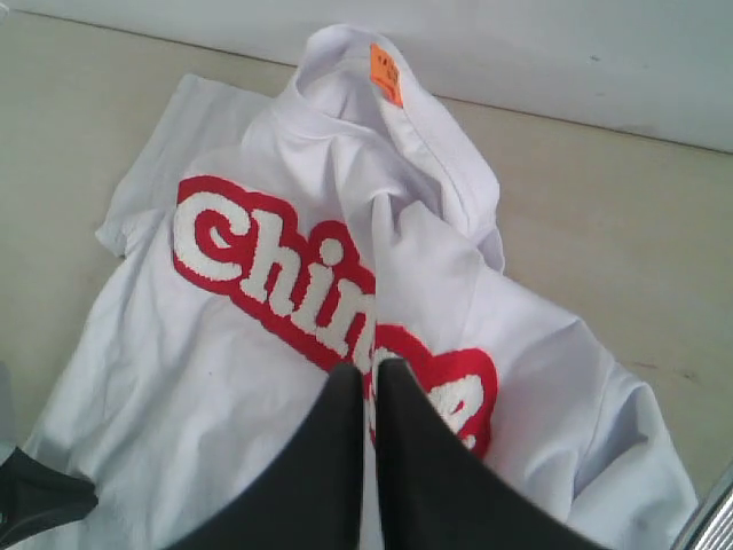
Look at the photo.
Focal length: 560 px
Input: Give me the depth of the lettering seen at column 286, row 287. Round it.
Output: Around 37 cm
Input: distance camera the spot at column 724, row 379
Round it.
Output: Around 24 cm
Input: For this image, determine the depth of the spot at column 480, row 60. Round it.
Output: Around 30 cm
